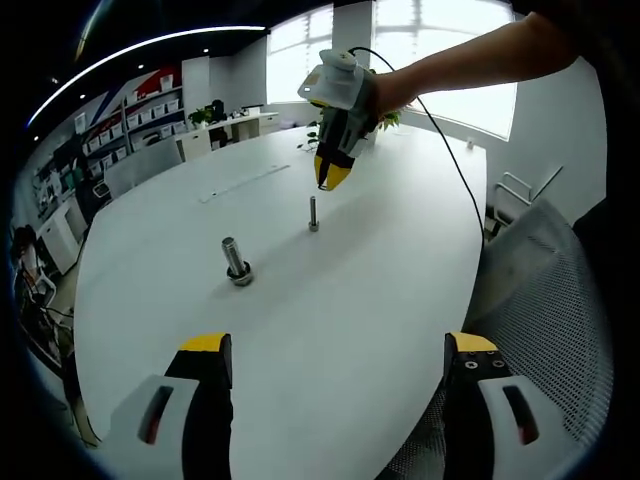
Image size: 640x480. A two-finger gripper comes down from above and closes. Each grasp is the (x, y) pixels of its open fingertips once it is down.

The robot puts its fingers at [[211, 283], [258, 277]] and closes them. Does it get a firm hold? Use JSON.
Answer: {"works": false, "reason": "misses"}

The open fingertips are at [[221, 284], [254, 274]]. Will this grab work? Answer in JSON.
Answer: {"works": false, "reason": "misses"}

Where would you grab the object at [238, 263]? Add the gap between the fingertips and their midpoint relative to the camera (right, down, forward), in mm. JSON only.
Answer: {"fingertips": [[220, 266], [249, 254]], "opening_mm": 41, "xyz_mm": [-120, 20, 244]}

